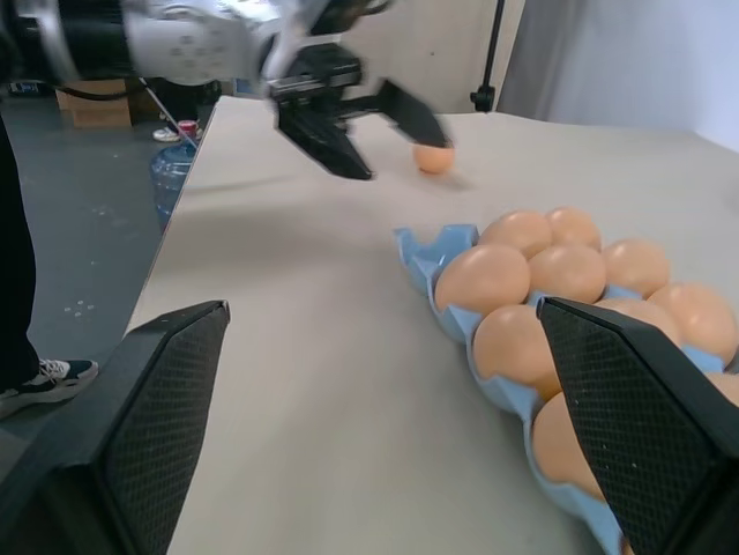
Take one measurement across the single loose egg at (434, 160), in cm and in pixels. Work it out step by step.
Actual span ≈ 3.9 cm
Edges: (415, 160), (454, 160)
Apparent span = 454 - 415 = 39 px
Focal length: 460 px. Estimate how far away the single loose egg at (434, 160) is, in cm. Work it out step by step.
Distance from the camera = focal length × actual span / apparent span = 460 × 3.9 / 39 = 46.0 cm
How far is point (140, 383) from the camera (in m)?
0.06
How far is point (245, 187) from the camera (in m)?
0.39
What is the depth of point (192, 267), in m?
0.28
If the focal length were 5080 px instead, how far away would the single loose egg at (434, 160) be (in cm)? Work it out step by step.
Distance from the camera = focal length × actual span / apparent span = 5080 × 3.9 / 39 = 508.0 cm
